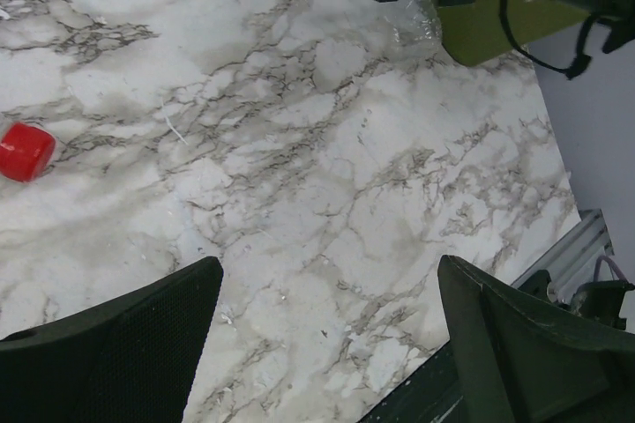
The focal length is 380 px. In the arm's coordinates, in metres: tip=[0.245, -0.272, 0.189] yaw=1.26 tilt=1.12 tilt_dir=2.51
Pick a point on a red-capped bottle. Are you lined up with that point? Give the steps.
Red-capped bottle: at (12, 147)
Spot straight below the gripper: (208, 268)
Gap right in the image ~ -0.118 m
Gap up in the image ~ 0.064 m
Image right, in the arm's axes = (cos(yaw), sin(yaw)) = (cos(1.26), sin(1.26)) = (0.306, 0.952)
Image up, in the arm's axes = (-sin(yaw), cos(yaw)) = (-0.952, 0.306)
Move = gap right * image right + gap up * image up = -0.118 * (0.306, 0.952) + 0.064 * (-0.952, 0.306) = (-0.097, -0.093) m
Target = tip + move = (0.245, -0.272) + (-0.097, -0.093) = (0.148, -0.365) m
Distance to move = sqrt((-0.097)**2 + (-0.093)**2) = 0.134 m
Lined up (within 0.02 m)? 0.134 >= 0.02, so no
